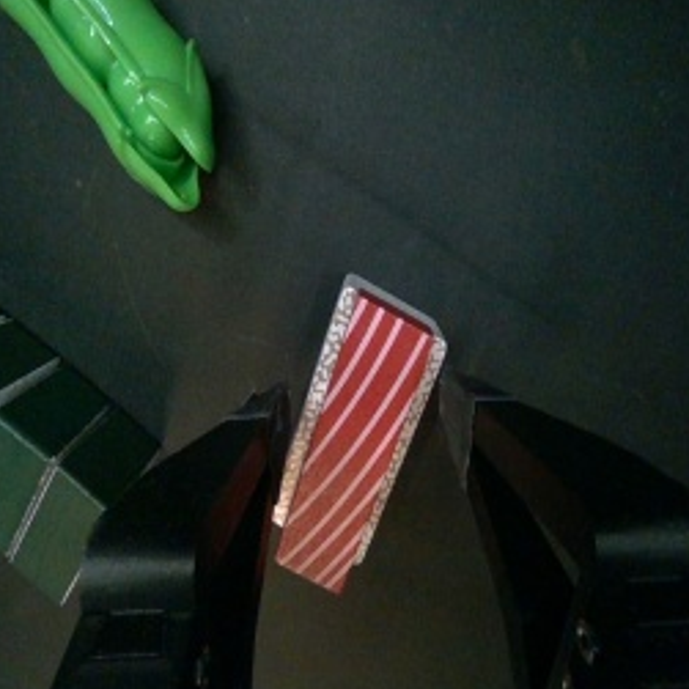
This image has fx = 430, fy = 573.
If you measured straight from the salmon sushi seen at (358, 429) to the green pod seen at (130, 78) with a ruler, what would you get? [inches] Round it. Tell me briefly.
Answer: About 4 inches apart.
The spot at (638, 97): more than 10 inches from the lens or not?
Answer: No
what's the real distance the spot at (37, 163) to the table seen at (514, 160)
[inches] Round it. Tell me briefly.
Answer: Straight line: 7 inches.
